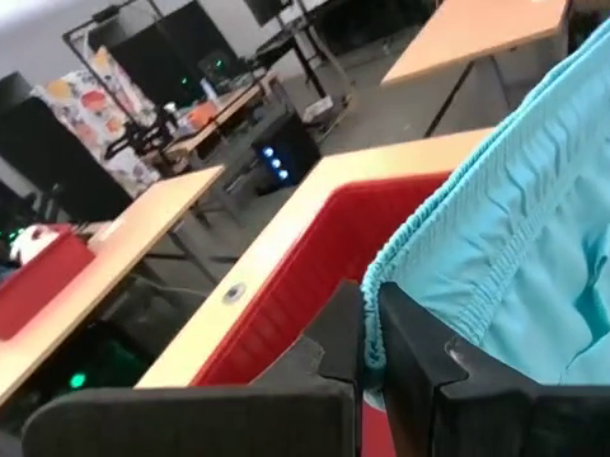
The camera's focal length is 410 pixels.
(1) For this image, determine the depth of pixel [277, 144]. Answer in a sentence.
Solution: The scene depth at pixel [277, 144] is 2747 mm.
(2) Compute the depth of pixel [311, 234] in camera coordinates. Answer in a sentence.
Solution: In this image, the depth of pixel [311, 234] is roughly 774 mm.
(3) Which has more distance from the camera: pixel [142, 135] or pixel [306, 356]? Answer in a sentence.
Solution: When pixel [306, 356] and pixel [142, 135] are compared by camera distance, the farther is pixel [142, 135].
(4) What's the depth of pixel [239, 65] in this frame? Answer in a sentence.
Solution: From where the picture was taken, pixel [239, 65] is about 2927 mm away.
(5) Can you tell how far pixel [266, 312] is from the camera? Answer in a sentence.
Solution: From the lens, pixel [266, 312] is about 682 mm away.
(6) How far do you reckon pixel [239, 357] is from pixel [142, 135]? Answer in a sentence.
Solution: Pixel [239, 357] and pixel [142, 135] are 2166 mm apart.
